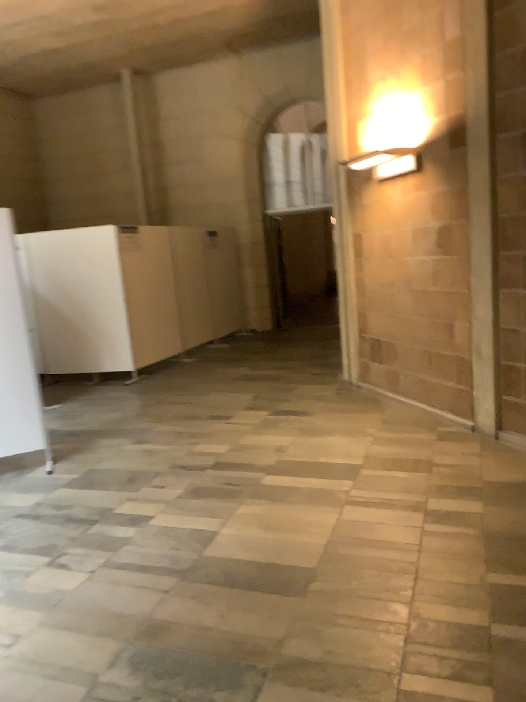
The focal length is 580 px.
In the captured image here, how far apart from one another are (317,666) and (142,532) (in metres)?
1.41

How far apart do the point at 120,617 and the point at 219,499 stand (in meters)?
1.15

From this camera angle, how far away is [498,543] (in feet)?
9.30

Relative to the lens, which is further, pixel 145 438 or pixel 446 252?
pixel 145 438

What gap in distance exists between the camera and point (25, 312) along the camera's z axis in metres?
4.38

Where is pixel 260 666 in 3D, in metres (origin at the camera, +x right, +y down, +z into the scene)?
(-0.01, 1.16, 2.12)

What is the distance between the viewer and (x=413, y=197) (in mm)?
4641

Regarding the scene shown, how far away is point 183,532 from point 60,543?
2.20 feet

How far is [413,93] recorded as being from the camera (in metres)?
4.46

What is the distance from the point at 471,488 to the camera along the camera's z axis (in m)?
3.47

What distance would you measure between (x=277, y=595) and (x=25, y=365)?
2.71 meters

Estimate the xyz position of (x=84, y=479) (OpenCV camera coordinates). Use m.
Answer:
(-1.24, 0.90, 4.02)

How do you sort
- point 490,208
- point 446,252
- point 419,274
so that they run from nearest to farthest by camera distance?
point 490,208 < point 446,252 < point 419,274

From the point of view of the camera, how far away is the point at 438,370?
15.4ft

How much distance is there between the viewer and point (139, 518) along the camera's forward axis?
3379 millimetres

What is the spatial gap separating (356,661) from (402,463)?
1.92 m

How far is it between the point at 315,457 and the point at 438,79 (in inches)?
113

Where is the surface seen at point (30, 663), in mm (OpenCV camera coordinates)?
(-894, 1201, 2225)

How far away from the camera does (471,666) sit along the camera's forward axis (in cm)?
205

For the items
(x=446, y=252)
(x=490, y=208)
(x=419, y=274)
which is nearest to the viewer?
(x=490, y=208)

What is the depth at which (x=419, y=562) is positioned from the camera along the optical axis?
271 cm

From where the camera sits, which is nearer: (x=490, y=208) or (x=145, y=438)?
(x=490, y=208)
